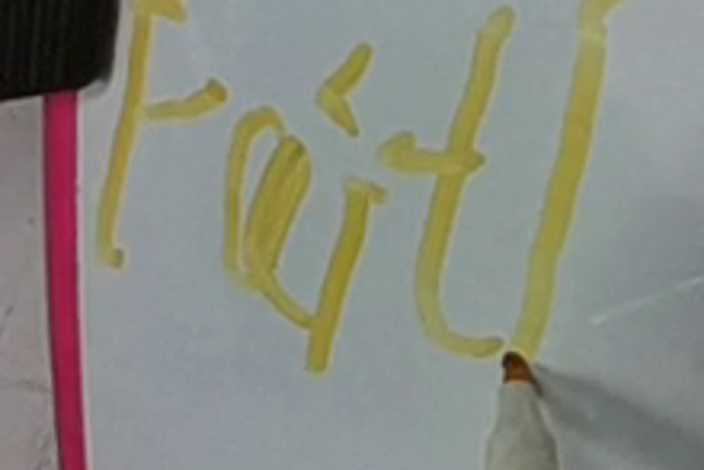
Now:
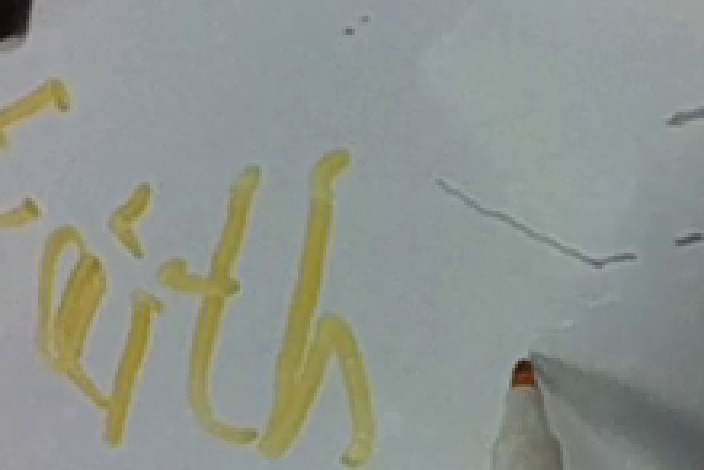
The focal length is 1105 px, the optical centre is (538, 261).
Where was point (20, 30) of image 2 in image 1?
moved
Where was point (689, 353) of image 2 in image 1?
out of view
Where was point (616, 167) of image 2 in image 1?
out of view
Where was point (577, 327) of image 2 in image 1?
out of view
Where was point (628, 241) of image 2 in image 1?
out of view
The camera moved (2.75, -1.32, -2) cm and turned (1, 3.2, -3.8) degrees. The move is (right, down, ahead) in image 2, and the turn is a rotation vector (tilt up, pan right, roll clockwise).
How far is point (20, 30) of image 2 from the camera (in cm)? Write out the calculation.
In image 1: it moved, so can't triangulate
Depth ≈ 13.5 cm
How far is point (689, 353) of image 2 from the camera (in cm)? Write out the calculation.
In image 1: out of view, so can't triangulate
Depth ≈ 12.7 cm
